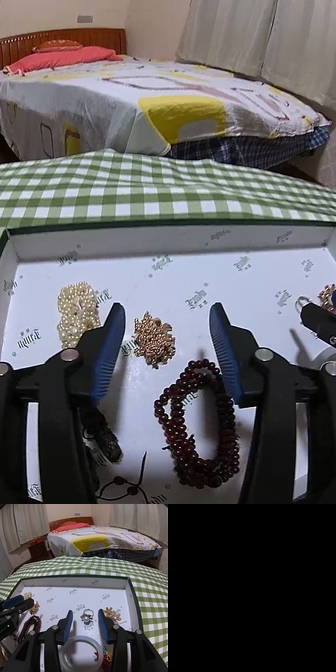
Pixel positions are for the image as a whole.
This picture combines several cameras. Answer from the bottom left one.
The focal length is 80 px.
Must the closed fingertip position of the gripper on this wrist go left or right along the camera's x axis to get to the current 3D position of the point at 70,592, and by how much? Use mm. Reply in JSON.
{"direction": "left", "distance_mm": 34}

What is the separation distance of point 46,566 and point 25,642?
313mm

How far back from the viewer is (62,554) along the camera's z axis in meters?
0.549

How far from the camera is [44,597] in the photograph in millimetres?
186

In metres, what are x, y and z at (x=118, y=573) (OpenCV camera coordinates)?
(0.099, -0.042, 0.209)

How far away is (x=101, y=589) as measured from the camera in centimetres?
18.2

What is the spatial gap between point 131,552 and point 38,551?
6.551 ft

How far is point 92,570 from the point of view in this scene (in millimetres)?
222

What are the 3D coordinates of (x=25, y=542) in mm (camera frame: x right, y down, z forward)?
(-1627, -1299, 1492)

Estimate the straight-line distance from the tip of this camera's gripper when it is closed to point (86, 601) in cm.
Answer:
4.1

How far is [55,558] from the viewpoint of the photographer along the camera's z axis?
365 mm

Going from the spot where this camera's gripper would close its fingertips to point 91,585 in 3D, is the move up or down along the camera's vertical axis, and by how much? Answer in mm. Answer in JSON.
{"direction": "up", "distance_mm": 50}

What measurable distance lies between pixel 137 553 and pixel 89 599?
2.335ft

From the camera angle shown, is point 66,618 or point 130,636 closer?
point 130,636

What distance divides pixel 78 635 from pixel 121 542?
22.63 inches

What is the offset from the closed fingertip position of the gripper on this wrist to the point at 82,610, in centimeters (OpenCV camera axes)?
(-0.5, 0.0, 2.4)

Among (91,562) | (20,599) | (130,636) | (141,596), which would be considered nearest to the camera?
(130,636)

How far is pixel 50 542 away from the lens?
1.290 metres

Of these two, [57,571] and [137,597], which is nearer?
[137,597]

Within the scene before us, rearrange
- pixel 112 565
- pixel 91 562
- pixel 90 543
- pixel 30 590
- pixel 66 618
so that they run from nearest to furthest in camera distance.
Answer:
pixel 66 618
pixel 30 590
pixel 112 565
pixel 91 562
pixel 90 543

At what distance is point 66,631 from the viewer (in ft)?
0.243

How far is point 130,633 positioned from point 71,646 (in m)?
0.094

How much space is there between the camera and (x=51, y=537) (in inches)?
40.59

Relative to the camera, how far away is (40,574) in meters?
0.268

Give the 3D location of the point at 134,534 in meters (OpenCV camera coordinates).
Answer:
(0.688, -0.754, 0.735)

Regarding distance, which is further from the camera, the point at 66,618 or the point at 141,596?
the point at 141,596

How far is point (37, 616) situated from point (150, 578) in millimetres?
351
